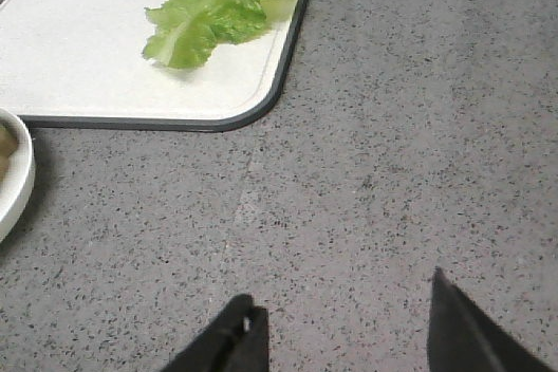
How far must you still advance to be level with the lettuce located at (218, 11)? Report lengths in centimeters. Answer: 37.0 centimeters.
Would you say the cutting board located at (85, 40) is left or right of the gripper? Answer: Left.
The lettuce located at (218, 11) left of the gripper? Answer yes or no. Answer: Yes.
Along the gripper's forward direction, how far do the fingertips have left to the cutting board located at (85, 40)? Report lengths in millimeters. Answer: 382 millimeters.
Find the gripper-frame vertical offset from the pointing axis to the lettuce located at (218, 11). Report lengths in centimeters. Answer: Up by 5.4 centimeters.
